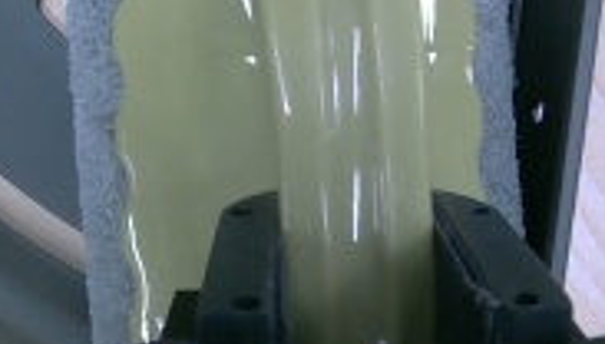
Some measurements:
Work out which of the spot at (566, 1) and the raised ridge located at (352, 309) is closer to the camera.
The raised ridge located at (352, 309).
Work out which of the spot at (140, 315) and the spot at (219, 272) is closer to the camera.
The spot at (219, 272).
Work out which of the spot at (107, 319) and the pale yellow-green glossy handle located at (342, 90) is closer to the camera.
The pale yellow-green glossy handle located at (342, 90).
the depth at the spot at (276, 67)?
3.6 inches.
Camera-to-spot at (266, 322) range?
2.9 inches.
